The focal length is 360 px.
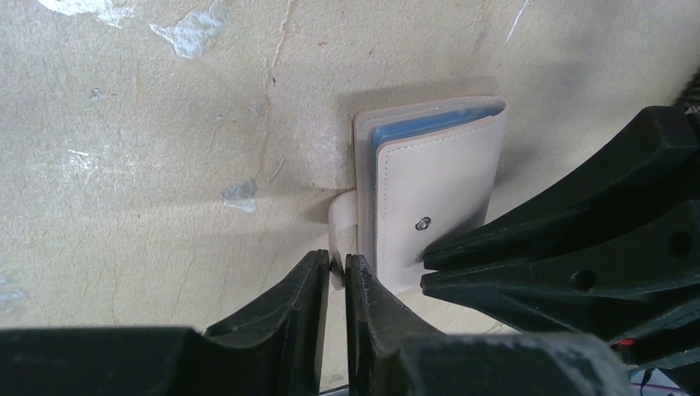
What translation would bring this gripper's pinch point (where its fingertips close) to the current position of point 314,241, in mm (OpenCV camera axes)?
(-14, -2, 47)

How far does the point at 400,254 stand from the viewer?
0.639 feet

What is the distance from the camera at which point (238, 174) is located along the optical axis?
0.16 meters

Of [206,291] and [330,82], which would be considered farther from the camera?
[206,291]

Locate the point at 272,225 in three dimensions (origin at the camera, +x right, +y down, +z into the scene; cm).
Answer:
(-4.1, 1.3, 18.1)

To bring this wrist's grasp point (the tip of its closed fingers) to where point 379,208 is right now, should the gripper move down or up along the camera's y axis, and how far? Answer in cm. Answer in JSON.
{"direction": "up", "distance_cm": 2.0}

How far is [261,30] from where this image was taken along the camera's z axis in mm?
134

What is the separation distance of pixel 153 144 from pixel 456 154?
0.428 ft

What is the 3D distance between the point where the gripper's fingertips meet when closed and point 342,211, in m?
0.04

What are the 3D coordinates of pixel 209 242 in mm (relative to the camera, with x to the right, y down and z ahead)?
(-71, 21, 173)

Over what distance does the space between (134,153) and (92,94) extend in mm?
25

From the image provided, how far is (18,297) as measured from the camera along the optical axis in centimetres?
15.4

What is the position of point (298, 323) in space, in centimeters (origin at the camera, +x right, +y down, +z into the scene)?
(-1.2, 2.7, 7.8)

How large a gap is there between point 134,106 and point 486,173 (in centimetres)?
16.1

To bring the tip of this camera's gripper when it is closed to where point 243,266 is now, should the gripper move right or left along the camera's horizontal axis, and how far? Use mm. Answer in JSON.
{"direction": "left", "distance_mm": 51}

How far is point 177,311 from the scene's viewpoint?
188 mm

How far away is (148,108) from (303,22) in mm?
67

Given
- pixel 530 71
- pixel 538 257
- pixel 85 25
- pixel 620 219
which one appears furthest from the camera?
pixel 530 71

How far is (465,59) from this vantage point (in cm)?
17.1

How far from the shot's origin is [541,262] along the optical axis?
147 mm

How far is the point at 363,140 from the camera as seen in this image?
166 millimetres

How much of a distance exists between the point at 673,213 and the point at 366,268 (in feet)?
0.32

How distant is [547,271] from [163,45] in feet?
0.56

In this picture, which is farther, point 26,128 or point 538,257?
point 538,257

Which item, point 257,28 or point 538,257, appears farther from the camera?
point 538,257

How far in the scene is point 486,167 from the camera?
18.2 centimetres

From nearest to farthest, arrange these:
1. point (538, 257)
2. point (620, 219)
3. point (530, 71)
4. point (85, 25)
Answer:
1. point (85, 25)
2. point (620, 219)
3. point (538, 257)
4. point (530, 71)
